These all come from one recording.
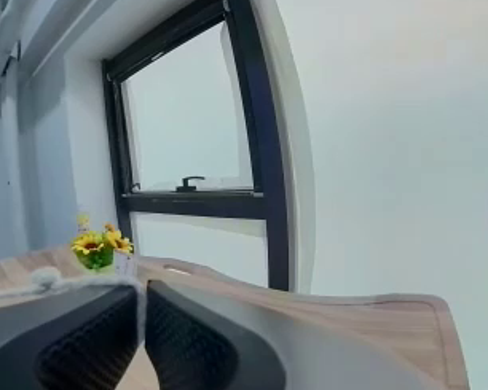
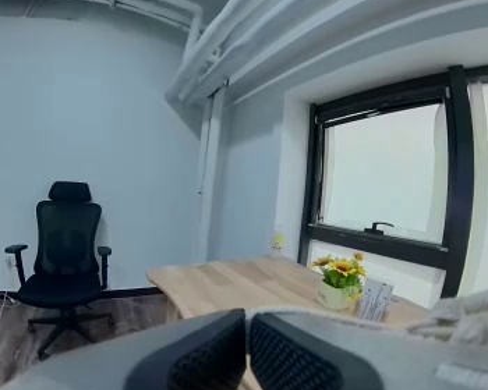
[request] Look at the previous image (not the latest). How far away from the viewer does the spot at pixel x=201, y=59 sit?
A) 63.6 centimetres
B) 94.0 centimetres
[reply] B)
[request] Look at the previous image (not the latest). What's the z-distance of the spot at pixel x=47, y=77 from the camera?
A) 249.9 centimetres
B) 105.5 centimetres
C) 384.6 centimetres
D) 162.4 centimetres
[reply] B)
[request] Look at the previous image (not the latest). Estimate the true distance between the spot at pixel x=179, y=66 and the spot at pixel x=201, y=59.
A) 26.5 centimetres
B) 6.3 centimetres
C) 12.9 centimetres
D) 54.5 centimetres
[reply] C)
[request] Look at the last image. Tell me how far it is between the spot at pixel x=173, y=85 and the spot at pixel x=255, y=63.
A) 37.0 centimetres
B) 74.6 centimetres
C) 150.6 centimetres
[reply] B)
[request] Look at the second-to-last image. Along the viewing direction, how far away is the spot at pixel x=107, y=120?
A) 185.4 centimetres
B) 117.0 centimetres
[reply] B)
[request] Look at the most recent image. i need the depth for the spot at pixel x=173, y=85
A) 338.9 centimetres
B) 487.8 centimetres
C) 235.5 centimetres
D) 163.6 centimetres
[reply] D)
